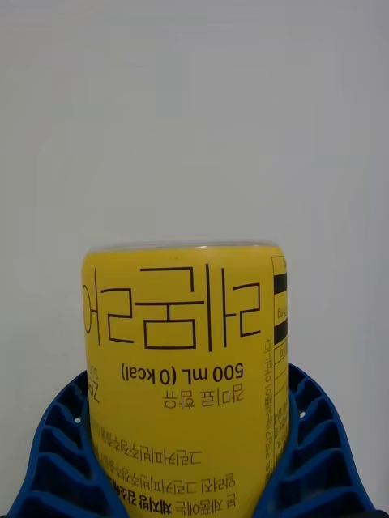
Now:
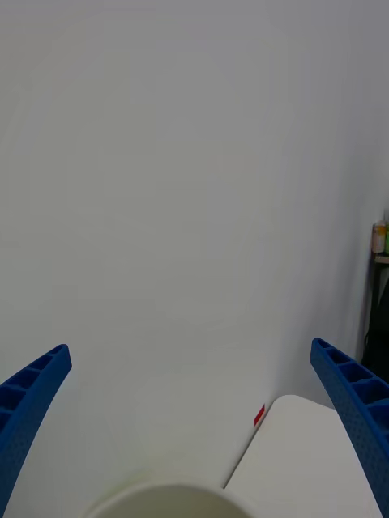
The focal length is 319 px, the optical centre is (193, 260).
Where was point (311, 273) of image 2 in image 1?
out of view
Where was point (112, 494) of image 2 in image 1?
out of view
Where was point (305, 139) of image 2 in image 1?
out of view
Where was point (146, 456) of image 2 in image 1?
out of view
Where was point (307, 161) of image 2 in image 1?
out of view
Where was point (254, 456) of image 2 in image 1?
out of view
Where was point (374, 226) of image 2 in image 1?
out of view
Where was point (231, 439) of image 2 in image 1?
out of view
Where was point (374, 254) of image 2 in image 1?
out of view
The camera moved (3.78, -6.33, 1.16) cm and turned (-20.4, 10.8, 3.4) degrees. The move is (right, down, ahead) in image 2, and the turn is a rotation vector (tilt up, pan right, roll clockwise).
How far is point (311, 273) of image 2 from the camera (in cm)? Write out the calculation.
Same point in image 1: out of view, so can't triangulate
Estimated depth ~ 56.1 cm
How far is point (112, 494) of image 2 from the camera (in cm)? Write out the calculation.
Same point in image 1: out of view, so can't triangulate
Estimated depth ~ 28.7 cm
